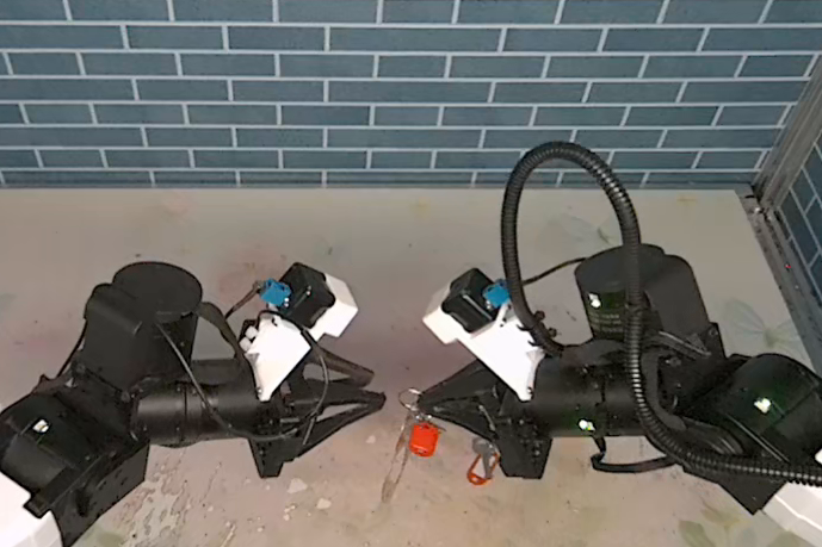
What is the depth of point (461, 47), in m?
1.090
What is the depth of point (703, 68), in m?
1.118
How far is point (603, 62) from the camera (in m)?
1.107
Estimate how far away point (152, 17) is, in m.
1.061
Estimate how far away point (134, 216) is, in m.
1.214
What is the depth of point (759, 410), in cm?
49.8
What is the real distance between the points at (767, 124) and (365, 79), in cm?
55.2
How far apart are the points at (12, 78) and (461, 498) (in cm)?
75.5
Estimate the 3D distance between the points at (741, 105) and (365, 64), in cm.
50.5
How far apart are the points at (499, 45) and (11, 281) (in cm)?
68.7
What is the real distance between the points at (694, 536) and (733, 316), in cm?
32.5
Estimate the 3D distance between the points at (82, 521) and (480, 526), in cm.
51.6
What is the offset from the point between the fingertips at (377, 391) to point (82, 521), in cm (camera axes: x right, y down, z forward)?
-18.7, 5.9, -13.6
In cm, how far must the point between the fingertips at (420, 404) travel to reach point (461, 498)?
29.4
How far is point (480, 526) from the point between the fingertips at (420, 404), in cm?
29.5
